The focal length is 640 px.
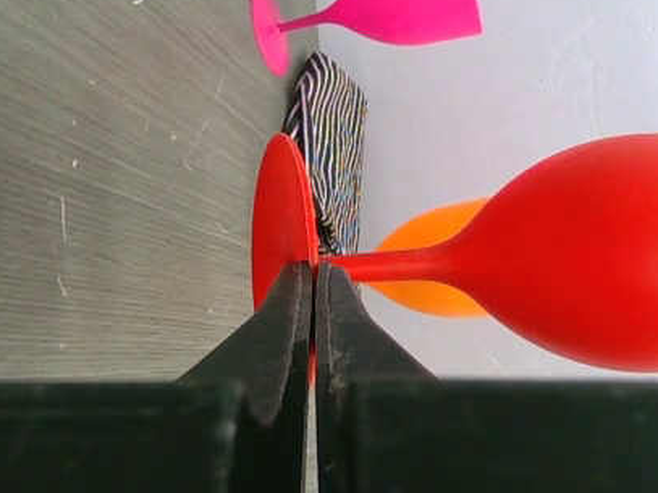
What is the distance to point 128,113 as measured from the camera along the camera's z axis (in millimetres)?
296

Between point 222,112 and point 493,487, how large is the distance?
15.28 inches

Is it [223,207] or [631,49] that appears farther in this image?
[631,49]

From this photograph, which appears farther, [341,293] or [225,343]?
[341,293]

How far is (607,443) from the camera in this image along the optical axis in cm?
3.4

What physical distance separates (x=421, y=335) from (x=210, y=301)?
0.32 m

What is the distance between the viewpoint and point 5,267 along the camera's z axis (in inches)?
8.41

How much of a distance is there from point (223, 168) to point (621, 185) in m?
0.26

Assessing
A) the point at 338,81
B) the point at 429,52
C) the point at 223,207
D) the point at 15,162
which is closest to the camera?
the point at 15,162

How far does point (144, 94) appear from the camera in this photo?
311 millimetres

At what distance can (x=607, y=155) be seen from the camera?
7.65 inches

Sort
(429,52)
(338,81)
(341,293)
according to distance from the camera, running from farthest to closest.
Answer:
(429,52) > (338,81) > (341,293)

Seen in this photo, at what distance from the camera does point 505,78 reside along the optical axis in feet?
2.14

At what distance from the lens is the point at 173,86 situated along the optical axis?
342 mm

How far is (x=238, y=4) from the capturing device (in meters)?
0.45

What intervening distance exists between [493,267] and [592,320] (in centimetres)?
3.2

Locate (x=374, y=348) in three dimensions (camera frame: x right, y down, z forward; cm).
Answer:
(0.7, 1.5, 9.5)

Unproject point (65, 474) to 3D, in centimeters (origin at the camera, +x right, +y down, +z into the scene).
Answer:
(-1.3, 1.1, 3.2)

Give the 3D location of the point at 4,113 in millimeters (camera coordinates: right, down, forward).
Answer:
(-115, -47, 220)

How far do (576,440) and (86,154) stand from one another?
0.856ft

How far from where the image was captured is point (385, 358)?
91 mm

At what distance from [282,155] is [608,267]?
98 millimetres

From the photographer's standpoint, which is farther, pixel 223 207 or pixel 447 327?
pixel 447 327
